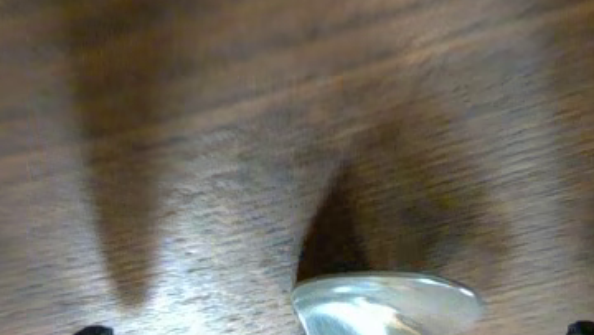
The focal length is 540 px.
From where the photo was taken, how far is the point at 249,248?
0.316 feet

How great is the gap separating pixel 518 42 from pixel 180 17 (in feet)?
0.157

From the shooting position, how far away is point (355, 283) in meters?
0.094

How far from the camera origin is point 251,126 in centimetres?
8.3

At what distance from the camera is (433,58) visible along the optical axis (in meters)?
0.076

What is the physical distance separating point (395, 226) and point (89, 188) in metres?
0.051

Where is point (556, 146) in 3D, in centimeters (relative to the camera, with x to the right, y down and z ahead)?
(4.3, -0.4, 8.4)

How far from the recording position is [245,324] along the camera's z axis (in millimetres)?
107

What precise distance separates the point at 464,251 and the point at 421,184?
0.059 ft

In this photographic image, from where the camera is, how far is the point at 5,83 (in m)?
0.080

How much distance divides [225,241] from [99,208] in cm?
2.1

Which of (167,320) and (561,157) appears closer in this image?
(561,157)

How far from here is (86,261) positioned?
0.322ft

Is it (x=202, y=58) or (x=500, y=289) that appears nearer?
(x=202, y=58)

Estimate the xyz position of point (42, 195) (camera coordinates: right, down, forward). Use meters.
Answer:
(-0.041, 0.005, 0.090)

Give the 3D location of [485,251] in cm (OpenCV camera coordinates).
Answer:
(3.5, 1.6, 9.6)

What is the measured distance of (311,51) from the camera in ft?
0.251

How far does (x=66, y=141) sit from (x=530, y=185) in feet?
0.246

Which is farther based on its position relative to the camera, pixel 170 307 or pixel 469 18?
pixel 170 307

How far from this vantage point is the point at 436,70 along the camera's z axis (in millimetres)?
77

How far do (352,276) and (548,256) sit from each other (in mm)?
38
